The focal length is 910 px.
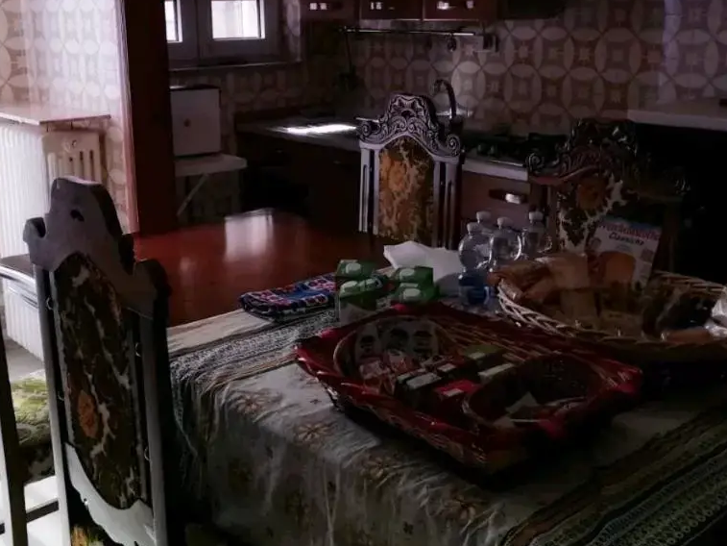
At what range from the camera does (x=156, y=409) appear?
4.24 feet

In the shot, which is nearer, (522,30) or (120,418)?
(120,418)

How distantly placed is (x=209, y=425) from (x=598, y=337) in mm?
617

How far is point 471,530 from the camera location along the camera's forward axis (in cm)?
110

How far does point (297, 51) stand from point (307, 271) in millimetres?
2389

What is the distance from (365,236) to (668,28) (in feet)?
4.96

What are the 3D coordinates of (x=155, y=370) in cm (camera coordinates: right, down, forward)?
(-29, 13, 127)

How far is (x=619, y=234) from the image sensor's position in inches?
68.1

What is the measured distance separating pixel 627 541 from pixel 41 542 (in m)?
1.79

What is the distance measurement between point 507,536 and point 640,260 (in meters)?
0.77

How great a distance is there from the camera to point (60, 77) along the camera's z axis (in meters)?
3.25

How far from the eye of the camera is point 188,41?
3.91 metres

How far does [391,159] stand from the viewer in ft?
8.56

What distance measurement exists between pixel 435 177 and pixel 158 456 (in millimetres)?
1360

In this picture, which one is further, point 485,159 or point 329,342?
point 485,159

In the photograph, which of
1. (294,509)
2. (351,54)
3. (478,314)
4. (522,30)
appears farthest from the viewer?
(351,54)

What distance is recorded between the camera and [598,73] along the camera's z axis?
11.1 feet

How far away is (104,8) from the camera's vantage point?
2.86m

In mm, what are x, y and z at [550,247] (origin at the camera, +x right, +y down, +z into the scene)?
(445, -62, 2181)

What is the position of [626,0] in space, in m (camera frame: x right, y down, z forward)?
(0.95, -0.98, 3.25)

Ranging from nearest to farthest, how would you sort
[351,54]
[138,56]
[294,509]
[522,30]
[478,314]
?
[294,509] < [478,314] < [138,56] < [522,30] < [351,54]

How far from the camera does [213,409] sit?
1.45 meters

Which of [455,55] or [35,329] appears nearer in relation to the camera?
[35,329]
